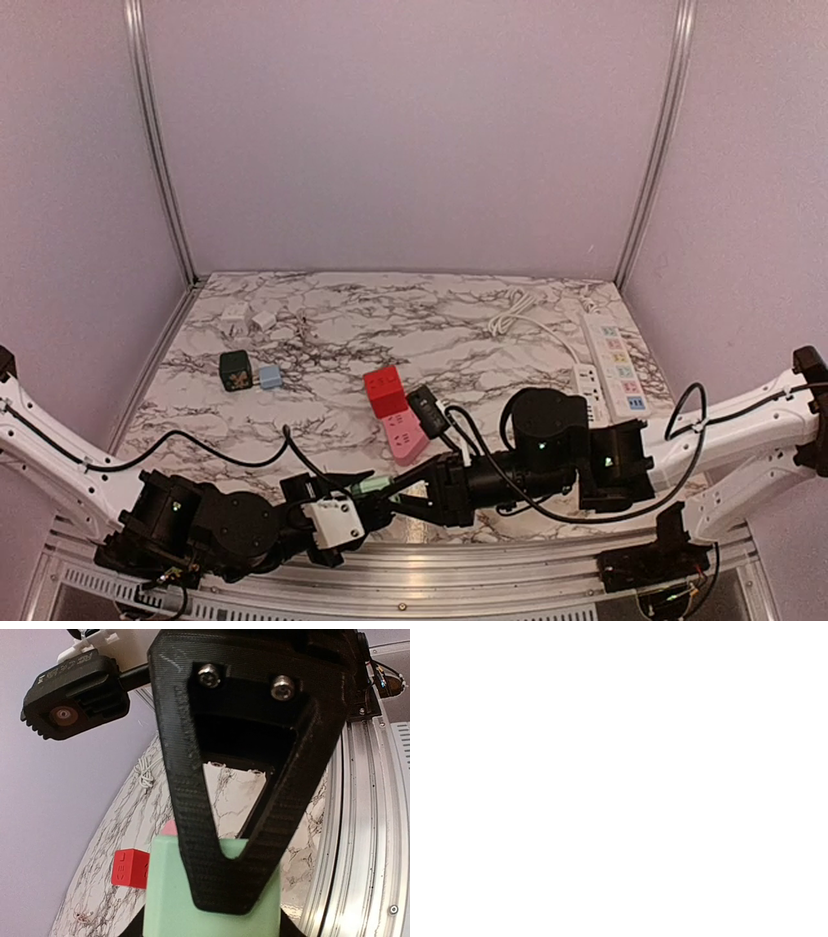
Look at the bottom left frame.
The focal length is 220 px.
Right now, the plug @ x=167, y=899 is 1.9 in from the gripper tips.
